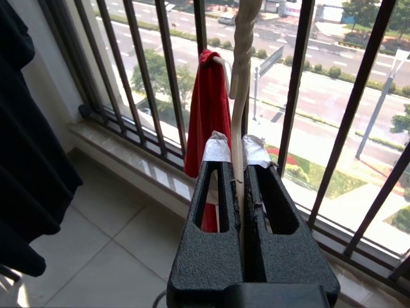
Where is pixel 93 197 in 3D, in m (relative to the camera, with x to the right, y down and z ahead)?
(-0.570, 0.221, 1.462)

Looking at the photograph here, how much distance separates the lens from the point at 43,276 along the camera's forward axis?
47.62 inches

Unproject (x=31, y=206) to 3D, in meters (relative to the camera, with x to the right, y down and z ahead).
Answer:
(-0.420, 0.126, 0.691)

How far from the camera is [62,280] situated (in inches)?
46.63

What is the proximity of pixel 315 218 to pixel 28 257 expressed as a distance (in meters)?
0.865

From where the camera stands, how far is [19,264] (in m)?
0.664

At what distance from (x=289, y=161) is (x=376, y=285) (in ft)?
1.562

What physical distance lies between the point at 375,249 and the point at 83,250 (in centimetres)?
115.7

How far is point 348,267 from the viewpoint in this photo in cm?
93.9

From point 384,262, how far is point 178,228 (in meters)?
0.837

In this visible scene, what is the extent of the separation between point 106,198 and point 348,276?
43.69 inches

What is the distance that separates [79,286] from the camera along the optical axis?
3.835 ft

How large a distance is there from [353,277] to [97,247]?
103.6cm

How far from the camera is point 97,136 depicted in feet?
4.907

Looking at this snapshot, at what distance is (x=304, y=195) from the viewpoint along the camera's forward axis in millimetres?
1016

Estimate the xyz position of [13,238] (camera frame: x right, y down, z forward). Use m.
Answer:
(-0.431, 0.191, 0.647)

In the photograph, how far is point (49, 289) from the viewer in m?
1.172

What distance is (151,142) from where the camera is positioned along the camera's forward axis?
1.405 meters
